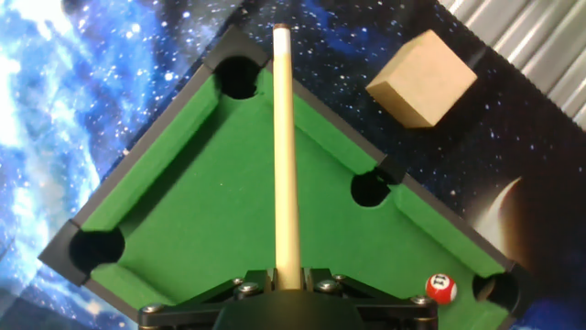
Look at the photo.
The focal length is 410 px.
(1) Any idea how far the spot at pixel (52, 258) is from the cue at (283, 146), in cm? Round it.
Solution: I'd say 23 cm.
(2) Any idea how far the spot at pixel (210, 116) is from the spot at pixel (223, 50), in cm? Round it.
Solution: I'd say 5 cm.
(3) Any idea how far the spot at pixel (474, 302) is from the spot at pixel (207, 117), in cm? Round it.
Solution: I'd say 29 cm.
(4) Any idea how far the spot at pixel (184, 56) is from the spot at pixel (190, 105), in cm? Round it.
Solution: I'd say 9 cm.
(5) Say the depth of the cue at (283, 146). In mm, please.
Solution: It's 190 mm away.
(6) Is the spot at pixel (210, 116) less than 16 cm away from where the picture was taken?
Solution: no
